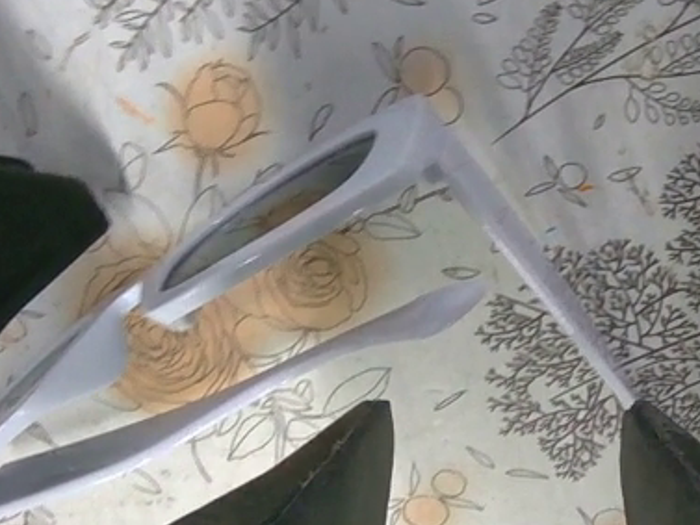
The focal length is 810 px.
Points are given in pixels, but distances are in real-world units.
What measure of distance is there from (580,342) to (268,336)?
0.07m

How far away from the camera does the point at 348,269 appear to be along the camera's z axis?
7.21 inches

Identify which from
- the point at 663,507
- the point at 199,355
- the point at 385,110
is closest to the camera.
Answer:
the point at 663,507

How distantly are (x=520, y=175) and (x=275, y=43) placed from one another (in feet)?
0.18

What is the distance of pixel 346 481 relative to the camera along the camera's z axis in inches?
4.31

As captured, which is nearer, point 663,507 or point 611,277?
point 663,507

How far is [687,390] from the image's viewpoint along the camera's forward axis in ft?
0.56

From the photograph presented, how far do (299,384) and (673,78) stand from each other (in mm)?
109

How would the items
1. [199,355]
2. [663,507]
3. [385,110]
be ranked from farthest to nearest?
[199,355] → [385,110] → [663,507]

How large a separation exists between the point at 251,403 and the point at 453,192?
74mm

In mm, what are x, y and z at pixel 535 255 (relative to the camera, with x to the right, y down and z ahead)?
(40, -2, 168)

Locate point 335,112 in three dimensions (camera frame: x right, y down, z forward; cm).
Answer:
(-0.2, -3.1, 17.3)

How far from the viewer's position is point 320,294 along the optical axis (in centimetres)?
18.7

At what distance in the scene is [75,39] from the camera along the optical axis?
0.18 m

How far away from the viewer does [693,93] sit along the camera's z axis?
15.2cm

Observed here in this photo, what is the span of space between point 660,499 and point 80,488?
15.3 cm

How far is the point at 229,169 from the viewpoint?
0.18 m

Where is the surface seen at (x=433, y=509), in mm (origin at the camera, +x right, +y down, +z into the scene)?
(21, 62, 198)

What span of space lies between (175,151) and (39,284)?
40mm

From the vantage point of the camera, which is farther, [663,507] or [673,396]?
[673,396]

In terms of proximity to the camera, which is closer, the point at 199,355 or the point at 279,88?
the point at 279,88

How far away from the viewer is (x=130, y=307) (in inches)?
7.86

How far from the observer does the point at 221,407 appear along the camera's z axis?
0.20m
